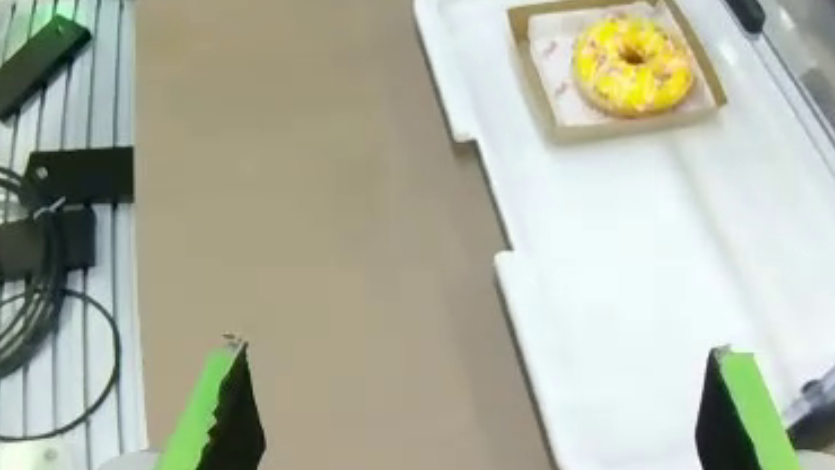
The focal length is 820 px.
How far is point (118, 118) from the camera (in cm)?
81.7
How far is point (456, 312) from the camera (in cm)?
52.6
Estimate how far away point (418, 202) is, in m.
0.581
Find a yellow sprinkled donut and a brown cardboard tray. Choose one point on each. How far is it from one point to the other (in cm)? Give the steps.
Yellow sprinkled donut: pixel (630, 66), depth: about 61.4 cm
Brown cardboard tray: pixel (705, 98), depth: about 62.1 cm
Gap across the image: about 6.6 cm
Depth gap = 62.1 - 61.4 = 0.7 cm
Straight-line distance = sqrt(gap across the image^2 + depth gap^2) = sqrt(6.6^2 + 0.7^2) = 6.6 cm
